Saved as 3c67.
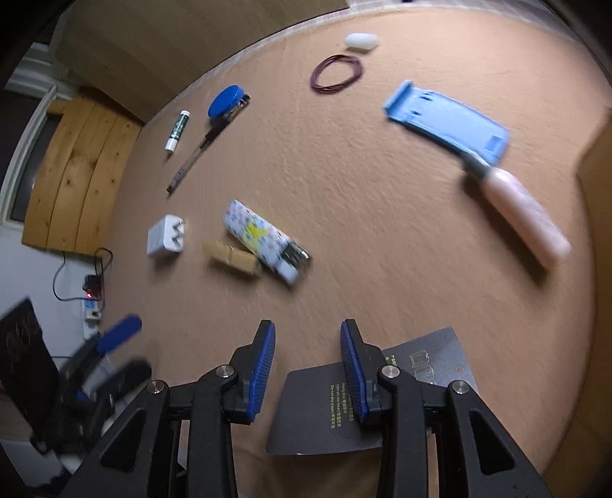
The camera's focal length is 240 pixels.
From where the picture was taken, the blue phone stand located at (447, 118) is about 10.4 cm away.
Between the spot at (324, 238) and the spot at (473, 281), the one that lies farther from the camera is the spot at (324, 238).
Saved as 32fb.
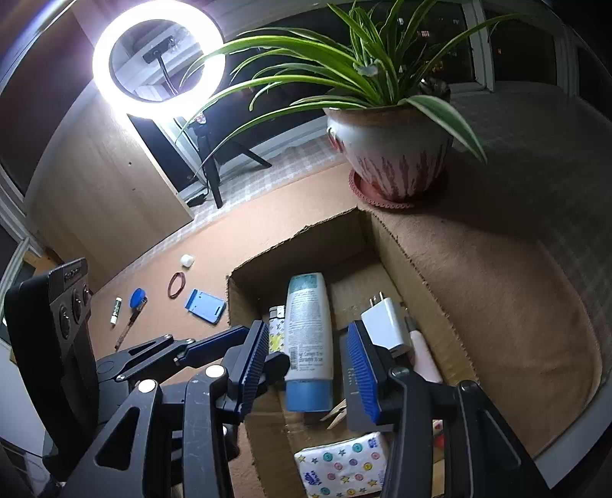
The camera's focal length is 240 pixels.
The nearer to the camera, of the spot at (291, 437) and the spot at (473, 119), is the spot at (291, 437).
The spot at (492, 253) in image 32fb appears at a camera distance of 21.0 cm.
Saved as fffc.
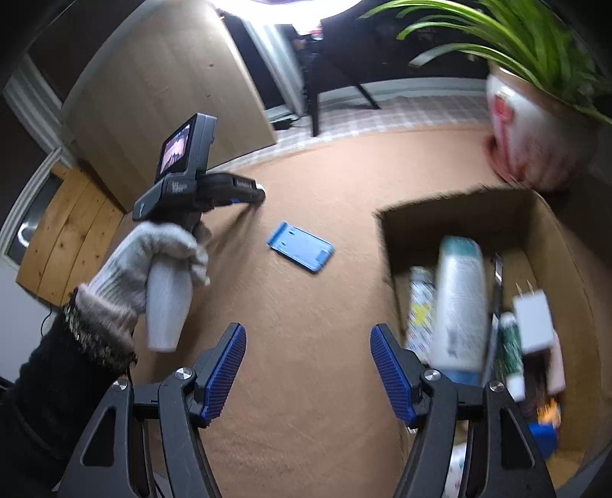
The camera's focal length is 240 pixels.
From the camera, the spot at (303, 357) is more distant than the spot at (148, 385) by 14.3 cm.
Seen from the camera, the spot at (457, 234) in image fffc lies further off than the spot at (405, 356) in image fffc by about 10.9 cm.
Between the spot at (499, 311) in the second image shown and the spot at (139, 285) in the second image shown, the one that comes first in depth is the spot at (499, 311) in the second image shown.
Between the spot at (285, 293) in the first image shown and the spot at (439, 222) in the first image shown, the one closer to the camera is the spot at (439, 222) in the first image shown.
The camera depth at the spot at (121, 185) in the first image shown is 41.5 cm.
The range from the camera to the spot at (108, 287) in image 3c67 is 37.2 cm.
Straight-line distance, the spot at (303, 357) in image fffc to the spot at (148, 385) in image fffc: 15.9 cm.
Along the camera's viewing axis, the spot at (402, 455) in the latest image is 13.5 cm out.
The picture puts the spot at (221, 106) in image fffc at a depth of 34.9 cm.
